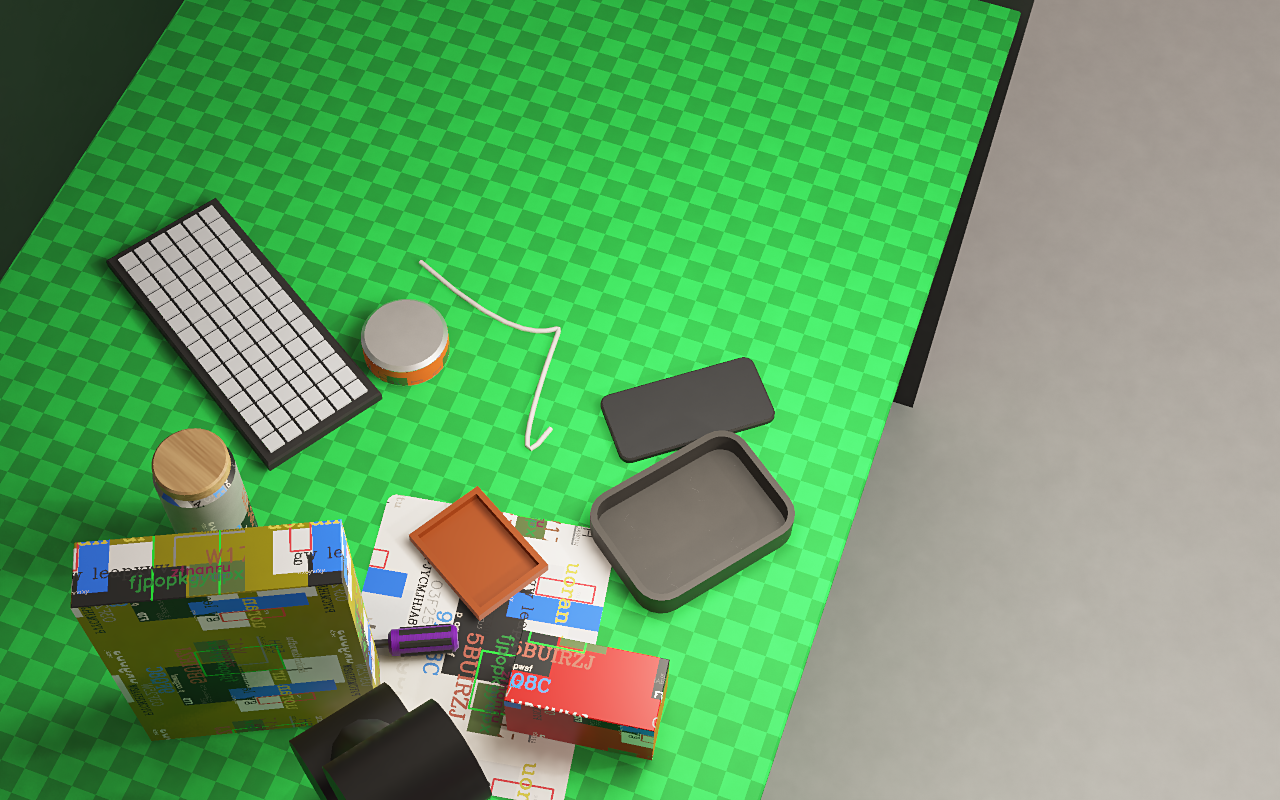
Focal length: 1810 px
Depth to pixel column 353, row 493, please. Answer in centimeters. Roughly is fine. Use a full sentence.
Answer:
Looking through the camera, pixel column 353, row 493 is about 171 cm away.
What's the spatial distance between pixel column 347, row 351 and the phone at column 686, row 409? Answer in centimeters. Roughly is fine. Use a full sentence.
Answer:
Between pixel column 347, row 351 and the phone at column 686, row 409, the distance is 34 cm.
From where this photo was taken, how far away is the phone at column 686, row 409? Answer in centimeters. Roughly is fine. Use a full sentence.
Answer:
From where the picture was taken, the phone at column 686, row 409 is about 176 cm away.
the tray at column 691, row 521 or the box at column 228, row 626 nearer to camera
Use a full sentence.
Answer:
Between the tray at column 691, row 521 and the box at column 228, row 626, the one closer to the camera is the box.
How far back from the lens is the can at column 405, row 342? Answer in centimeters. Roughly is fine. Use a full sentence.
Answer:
The z-distance from the camera to the can at column 405, row 342 is 176 cm.
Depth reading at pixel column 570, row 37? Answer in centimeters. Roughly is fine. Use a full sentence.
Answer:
The photo places pixel column 570, row 37 at a depth of 201 cm.
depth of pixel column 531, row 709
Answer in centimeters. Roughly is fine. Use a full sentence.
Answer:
The depth of pixel column 531, row 709 is 154 cm.
